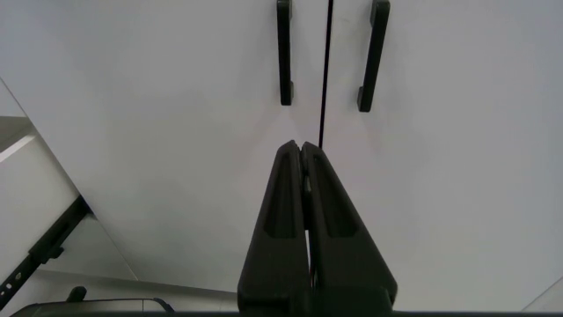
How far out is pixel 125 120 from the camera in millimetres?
366

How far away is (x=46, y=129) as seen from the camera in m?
0.390

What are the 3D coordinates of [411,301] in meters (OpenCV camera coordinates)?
(0.287, 0.312, 0.616)

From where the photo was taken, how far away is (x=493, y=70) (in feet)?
0.934

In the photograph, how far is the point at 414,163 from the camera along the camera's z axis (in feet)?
1.225

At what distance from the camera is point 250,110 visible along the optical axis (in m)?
0.340

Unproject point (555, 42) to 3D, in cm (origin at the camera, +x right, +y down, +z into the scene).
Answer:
(25.5, -10.7, 26.2)

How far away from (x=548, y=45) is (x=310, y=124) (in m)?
0.238

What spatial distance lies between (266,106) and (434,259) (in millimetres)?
412

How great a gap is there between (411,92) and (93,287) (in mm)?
795

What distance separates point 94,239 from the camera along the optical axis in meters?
0.580

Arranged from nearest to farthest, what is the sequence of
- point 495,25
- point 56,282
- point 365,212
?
point 495,25, point 365,212, point 56,282

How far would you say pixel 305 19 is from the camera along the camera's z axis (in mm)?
271

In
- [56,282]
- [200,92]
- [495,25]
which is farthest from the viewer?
[56,282]

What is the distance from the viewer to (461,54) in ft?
0.905

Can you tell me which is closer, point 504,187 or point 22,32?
point 22,32

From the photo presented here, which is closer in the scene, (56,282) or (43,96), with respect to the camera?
(43,96)

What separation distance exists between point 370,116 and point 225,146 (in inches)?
7.36

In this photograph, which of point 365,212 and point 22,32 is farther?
point 365,212

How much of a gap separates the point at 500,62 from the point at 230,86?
0.276 meters

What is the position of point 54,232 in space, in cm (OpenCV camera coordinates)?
(-34.5, 11.5, 43.8)

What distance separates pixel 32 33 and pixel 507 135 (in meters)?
0.541

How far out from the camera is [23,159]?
39.6cm
